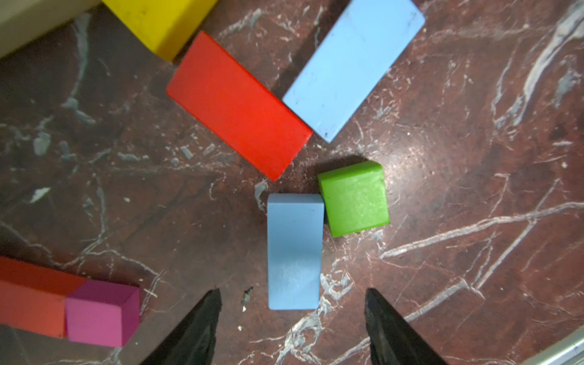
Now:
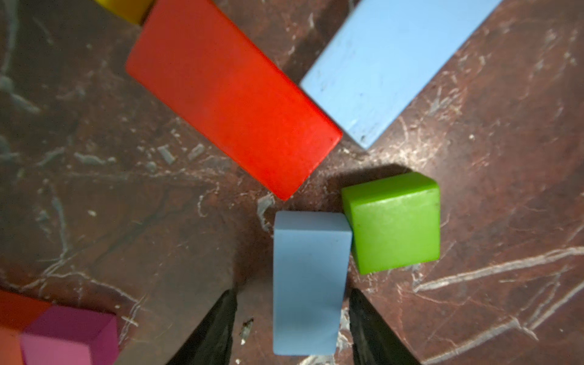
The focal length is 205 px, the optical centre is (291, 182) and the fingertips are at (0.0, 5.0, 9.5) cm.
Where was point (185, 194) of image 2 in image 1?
[200, 182]
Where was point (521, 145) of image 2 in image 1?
[445, 139]
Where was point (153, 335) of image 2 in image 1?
[169, 306]
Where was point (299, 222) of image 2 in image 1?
[285, 198]
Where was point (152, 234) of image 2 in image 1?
[173, 215]
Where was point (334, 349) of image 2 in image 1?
[319, 313]
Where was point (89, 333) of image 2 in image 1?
[120, 299]
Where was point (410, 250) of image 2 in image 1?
[367, 216]
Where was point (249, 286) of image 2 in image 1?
[248, 258]
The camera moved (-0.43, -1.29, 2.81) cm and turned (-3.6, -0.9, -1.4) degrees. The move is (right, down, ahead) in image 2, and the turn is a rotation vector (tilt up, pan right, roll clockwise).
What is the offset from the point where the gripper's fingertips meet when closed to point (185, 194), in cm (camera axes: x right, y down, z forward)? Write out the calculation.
In image 1: (200, 182)
Lens distortion: small
With the camera's turn undone = (200, 182) rotated by (3.6, 0.9, 1.4) degrees = (204, 167)
Shift in y = 167 - 194 = -27 px
Pixels from centre = 167 - 182 = -15 px
Depth = (focal length * move down - pixels from centre * move ahead) / shift = (205 * (-1.29) - (-15) * 2.81) / (-27) = (-264.45 - (-42.15)) / (-27) = -222.3 / (-27) = 8.2 cm
Right of the camera = (x - centre x) * depth / focal length = (185 - 291) * 8.2 / 205 = -4.2 cm
Down from the camera = (y - centre y) * depth / focal length = (194 - 182) * 8.2 / 205 = 0.5 cm
Offset = (right, down, depth) - fingertips = (-4.2, 0.5, 8.2) - (0.0, 5.0, 9.5) = (-4.2, -4.5, -1.3) cm
Between the fingers? no
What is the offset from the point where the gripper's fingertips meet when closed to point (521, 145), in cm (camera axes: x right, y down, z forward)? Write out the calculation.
In image 1: (445, 139)
Lens distortion: small
With the camera's turn undone = (445, 139) rotated by (3.6, 0.9, 1.4) degrees = (454, 129)
Shift in x = 454 - 521 = -67 px
Pixels from centre = 454 - 291 = 163 px
Depth = (focal length * move right - pixels from centre * move ahead) / shift = (205 * (-0.43) - 163 * 2.81) / (-67) = (-88.15 - 458.03) / (-67) = -546.18 / (-67) = 8.2 cm
Right of the camera = (x - centre x) * depth / focal length = (521 - 291) * 8.2 / 205 = 9.2 cm
Down from the camera = (y - centre y) * depth / focal length = (145 - 182) * 8.2 / 205 = -1.5 cm
Offset = (right, down, depth) - fingertips = (9.2, -1.5, 8.2) - (0.0, 5.0, 9.5) = (9.2, -6.5, -1.3) cm
Between the fingers? no
